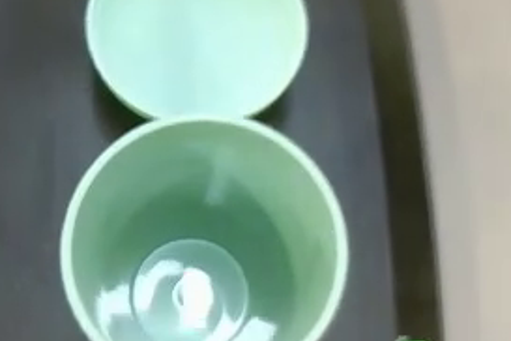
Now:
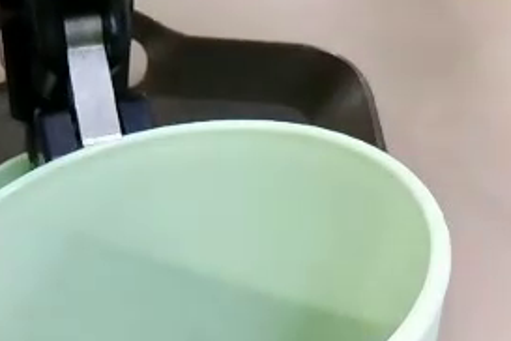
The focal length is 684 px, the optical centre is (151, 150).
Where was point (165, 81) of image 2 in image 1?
out of view
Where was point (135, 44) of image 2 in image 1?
out of view
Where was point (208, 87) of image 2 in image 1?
out of view
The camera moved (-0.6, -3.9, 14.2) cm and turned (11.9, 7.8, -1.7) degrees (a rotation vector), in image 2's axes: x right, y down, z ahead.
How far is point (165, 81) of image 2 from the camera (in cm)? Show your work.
Match in image 1: out of view, so can't triangulate
Estimated depth ≈ 30.8 cm
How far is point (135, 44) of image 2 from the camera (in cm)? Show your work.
Match in image 1: out of view, so can't triangulate
Estimated depth ≈ 30.1 cm
